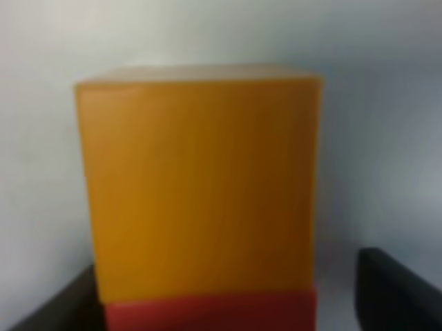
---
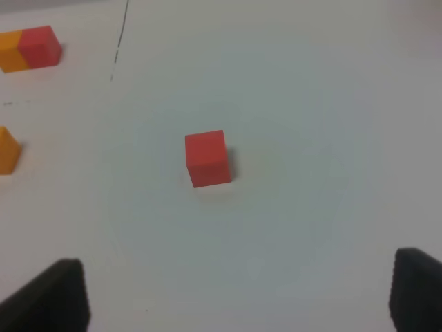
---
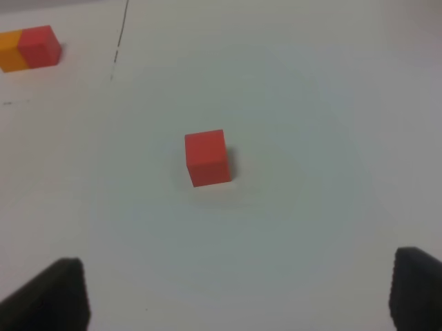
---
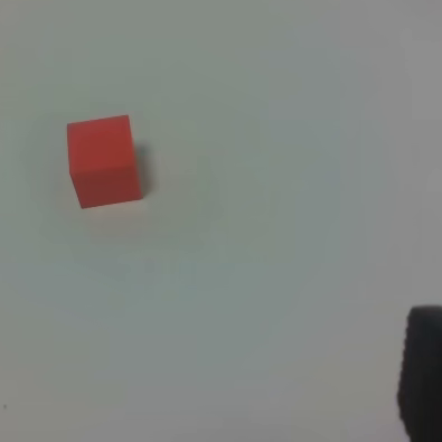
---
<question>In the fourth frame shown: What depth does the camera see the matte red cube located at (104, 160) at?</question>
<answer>That's 15.4 inches.</answer>
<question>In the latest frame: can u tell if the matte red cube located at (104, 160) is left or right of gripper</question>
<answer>I'm going with left.</answer>
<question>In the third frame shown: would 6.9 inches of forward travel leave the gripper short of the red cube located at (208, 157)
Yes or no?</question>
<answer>yes</answer>
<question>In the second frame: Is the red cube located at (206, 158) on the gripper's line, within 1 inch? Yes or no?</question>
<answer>no</answer>
